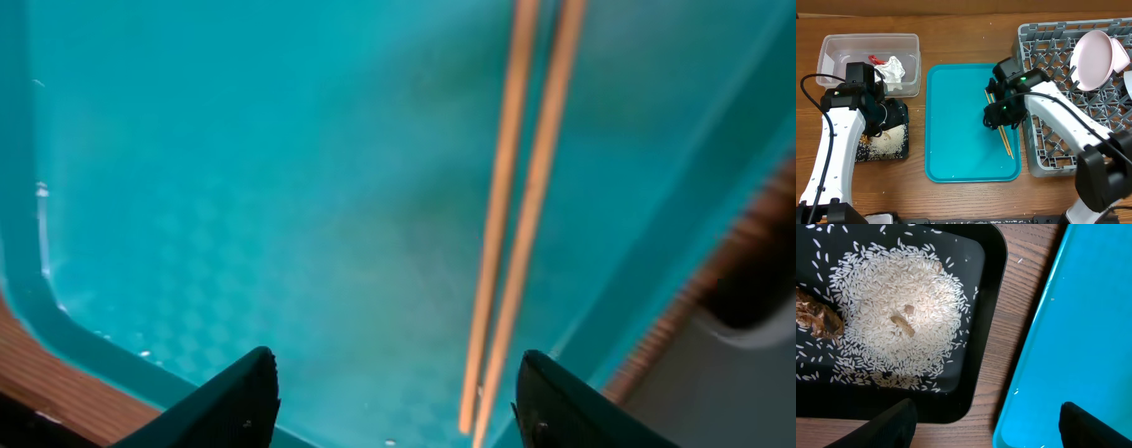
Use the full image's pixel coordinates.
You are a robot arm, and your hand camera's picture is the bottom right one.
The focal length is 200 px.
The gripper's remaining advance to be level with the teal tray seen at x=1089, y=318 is 0.161 metres.
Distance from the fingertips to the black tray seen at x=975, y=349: 0.117 metres.
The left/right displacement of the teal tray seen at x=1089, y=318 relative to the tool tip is 0.122 metres to the right.
